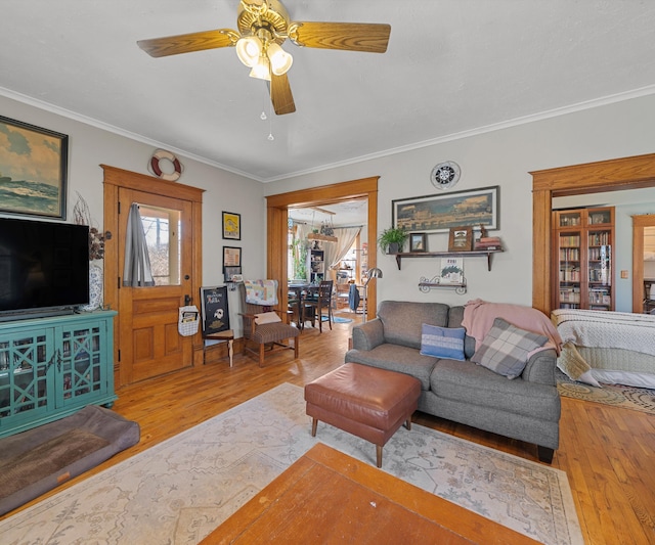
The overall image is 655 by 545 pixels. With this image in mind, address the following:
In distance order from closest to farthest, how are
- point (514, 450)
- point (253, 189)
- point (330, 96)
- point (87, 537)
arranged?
point (87, 537)
point (514, 450)
point (330, 96)
point (253, 189)

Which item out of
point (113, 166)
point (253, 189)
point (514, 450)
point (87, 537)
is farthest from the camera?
point (253, 189)

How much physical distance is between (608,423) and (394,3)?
344 centimetres

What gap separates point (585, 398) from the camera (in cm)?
283

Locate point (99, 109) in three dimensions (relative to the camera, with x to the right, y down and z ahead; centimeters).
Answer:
(-211, -151, 268)

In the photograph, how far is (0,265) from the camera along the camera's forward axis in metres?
2.24

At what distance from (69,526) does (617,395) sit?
4434mm

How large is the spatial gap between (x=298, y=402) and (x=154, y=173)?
3035 mm

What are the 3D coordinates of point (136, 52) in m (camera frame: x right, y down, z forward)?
(-1.29, -1.48, 1.94)

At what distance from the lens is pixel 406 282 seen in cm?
349

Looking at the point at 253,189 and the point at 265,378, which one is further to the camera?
the point at 253,189

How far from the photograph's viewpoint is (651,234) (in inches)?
208

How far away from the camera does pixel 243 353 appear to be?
438 centimetres

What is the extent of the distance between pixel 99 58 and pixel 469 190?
3.34m

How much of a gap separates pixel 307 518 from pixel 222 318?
11.0 feet

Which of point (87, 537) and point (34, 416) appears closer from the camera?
point (87, 537)

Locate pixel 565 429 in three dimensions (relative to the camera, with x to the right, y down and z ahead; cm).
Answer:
(191, 127, 232)

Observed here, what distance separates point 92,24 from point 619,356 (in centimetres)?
528

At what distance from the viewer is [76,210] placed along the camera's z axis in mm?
2797

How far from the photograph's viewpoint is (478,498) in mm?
1646

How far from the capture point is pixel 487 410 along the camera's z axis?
6.94 ft

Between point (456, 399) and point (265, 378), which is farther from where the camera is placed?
point (265, 378)

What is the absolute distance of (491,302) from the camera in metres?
2.99
